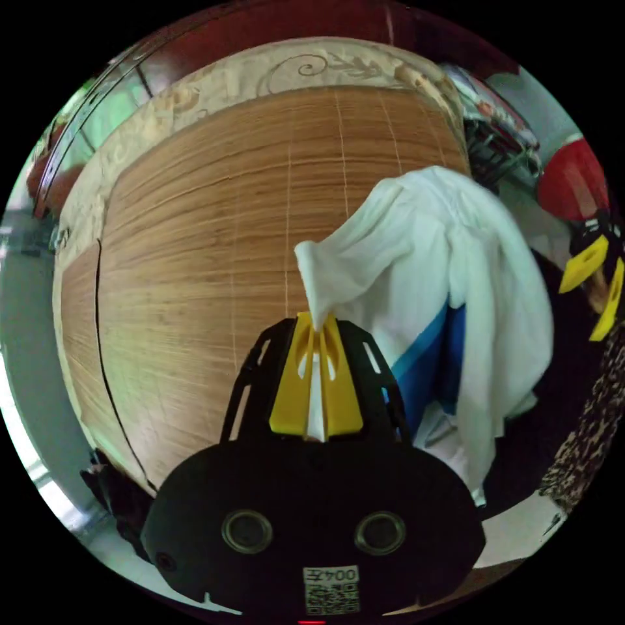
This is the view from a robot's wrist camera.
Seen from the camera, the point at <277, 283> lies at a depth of 316 mm.
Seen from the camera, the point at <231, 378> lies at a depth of 344 mm.
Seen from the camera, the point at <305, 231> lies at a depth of 301 mm.
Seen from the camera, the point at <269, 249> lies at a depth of 311 mm.
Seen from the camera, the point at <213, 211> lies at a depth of 314 mm.
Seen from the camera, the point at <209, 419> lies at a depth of 362 mm.
